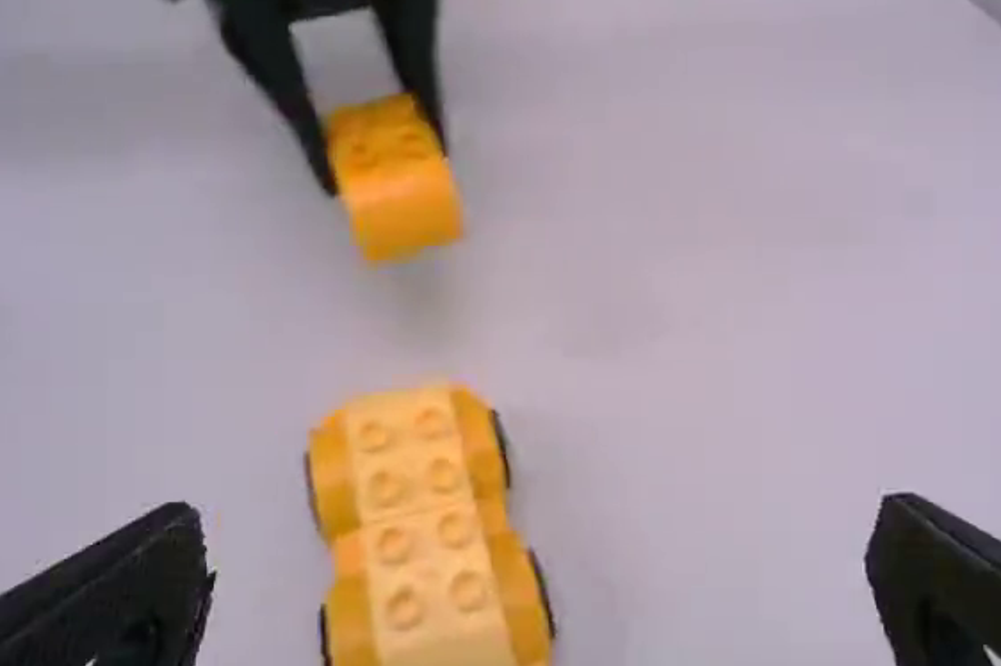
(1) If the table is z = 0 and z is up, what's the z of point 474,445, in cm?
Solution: 3.0
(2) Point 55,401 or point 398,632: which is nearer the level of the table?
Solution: point 55,401
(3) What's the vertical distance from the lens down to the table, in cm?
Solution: 22.7
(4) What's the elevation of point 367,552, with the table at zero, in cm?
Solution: 3.6
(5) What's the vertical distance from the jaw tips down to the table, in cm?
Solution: 13.1
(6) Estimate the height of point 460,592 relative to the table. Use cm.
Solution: 3.6
